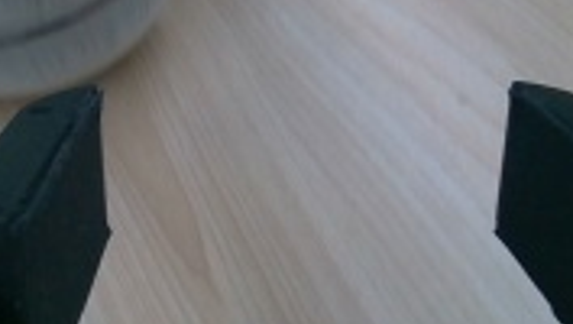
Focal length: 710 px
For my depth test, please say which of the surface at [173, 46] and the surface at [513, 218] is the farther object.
It's the surface at [173, 46].
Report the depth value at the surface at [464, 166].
That's 25.0 centimeters.
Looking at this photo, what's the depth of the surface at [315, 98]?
Close to 25.9 centimeters.
